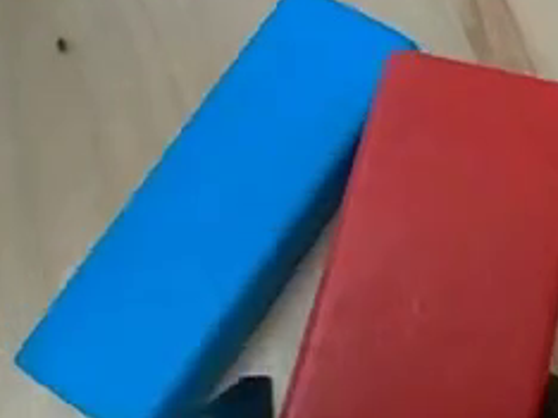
(1) In the photo, is the red block near <435, 292> right or left of the blue block near <208, 209>?
(a) left
(b) right
Solution: b
(2) is the blue block near <208, 209> too wide for a gripper opening of 4 cm?
(a) Yes
(b) No
Solution: b
(3) Compared with the blue block near <208, 209>, is the red block near <435, 292> down or up in the picture?
(a) down
(b) up
Solution: a
